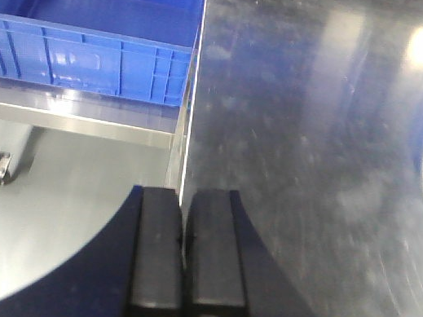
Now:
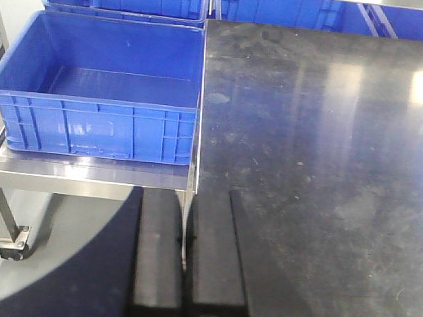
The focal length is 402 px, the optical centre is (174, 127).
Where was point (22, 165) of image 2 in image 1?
[1, 94]
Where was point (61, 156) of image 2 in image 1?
[43, 86]
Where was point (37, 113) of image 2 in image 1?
[15, 39]
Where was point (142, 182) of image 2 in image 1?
[128, 123]
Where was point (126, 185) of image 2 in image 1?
[112, 124]
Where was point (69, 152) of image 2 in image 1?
[51, 83]
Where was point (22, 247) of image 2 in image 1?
[3, 173]
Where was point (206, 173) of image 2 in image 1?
[197, 143]
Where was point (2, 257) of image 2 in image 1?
out of view
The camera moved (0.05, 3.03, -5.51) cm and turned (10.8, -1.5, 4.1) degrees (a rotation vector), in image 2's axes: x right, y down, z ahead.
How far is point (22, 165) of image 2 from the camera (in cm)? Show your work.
Match in image 1: (1, 94)
Lens distortion: small
Without the rotation = (1, 94) rotated by (-10.8, 1.5, -4.1) degrees = (13, 182)
Shift in y = 182 - 165 = 17 px
Pixels from centre = 182 - 127 = 55 px
Depth = (focal length * move down - pixels from centre * move ahead) / shift = (402 * 3.03 - 55 * (-5.51)) / 17 = (1218.06 - (-303.05)) / 17 = 1521.11 / 17 = 89.5 cm
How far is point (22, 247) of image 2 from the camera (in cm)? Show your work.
Match in image 1: (3, 173)
Lens distortion: small
Without the rotation = (3, 173) rotated by (-10.8, 1.5, -4.1) degrees = (15, 264)
Shift in y = 264 - 247 = 17 px
Pixels from centre = 264 - 127 = 137 px
Depth = (focal length * move down - pixels from centre * move ahead) / shift = (402 * 3.03 - 137 * (-5.51)) / 17 = (1218.06 - (-754.87)) / 17 = 1972.93 / 17 = 116.1 cm
